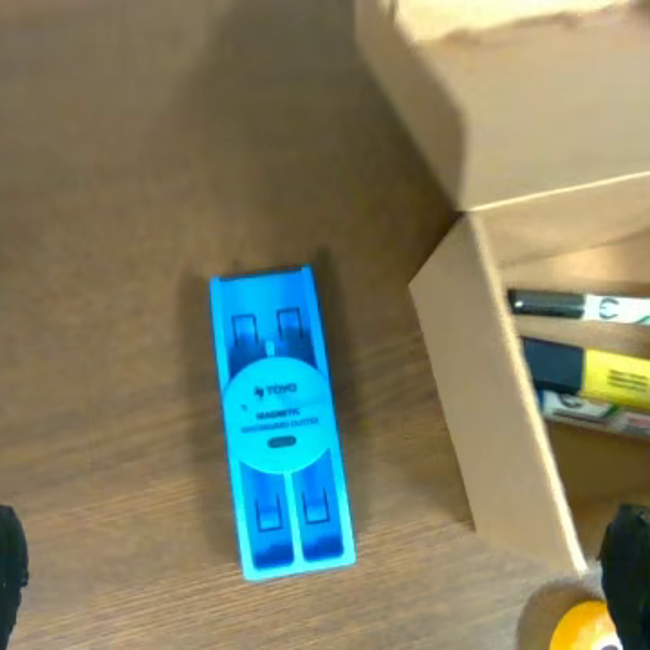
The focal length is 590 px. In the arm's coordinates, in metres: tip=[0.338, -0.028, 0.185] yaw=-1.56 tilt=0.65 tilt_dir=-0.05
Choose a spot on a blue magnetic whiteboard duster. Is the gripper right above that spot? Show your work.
Blue magnetic whiteboard duster: pixel (287, 475)
Spot straight below the gripper: (297, 474)
Error right in the picture ~ -0.005 m
Error up in the picture ~ -0.001 m
Picture right, in the arm's axes = (cos(yaw), sin(yaw)) = (cos(-1.56), sin(-1.56)) = (0.011, -1.000)
Picture up, in the arm's axes = (-sin(yaw), cos(yaw)) = (1.000, 0.011)
Move = error right * picture right + error up * picture up = -0.005 * (0.011, -1.000) + (-0.001) * (1.000, 0.011) = (-0.001, 0.005) m
Target = tip + move = (0.338, -0.028) + (-0.001, 0.005) = (0.337, -0.023) m
Length of the move = sqrt((-0.001)**2 + 0.005**2) = 0.005 m
Lined up (within 0.02 m)? 0.005 < 0.02, so yes
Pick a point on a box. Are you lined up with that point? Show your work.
Box: pixel (632, 132)
Spot straight below the gripper: (297, 474)
Error right in the picture ~ 0.134 m
Error up in the picture ~ 0.139 m
Picture right, in the arm's axes = (cos(yaw), sin(yaw)) = (cos(-1.56), sin(-1.56)) = (0.011, -1.000)
Picture up, in the arm's axes = (-sin(yaw), cos(yaw)) = (1.000, 0.011)
Move = error right * picture right + error up * picture up = 0.134 * (0.011, -1.000) + 0.139 * (1.000, 0.011) = (0.140, -0.132) m
Target = tip + move = (0.338, -0.028) + (0.140, -0.132) = (0.478, -0.160) m
Length of the move = sqrt(0.140**2 + (-0.132)**2) = 0.192 m
Lined up (within 0.02 m)? 0.192 >= 0.02, so no
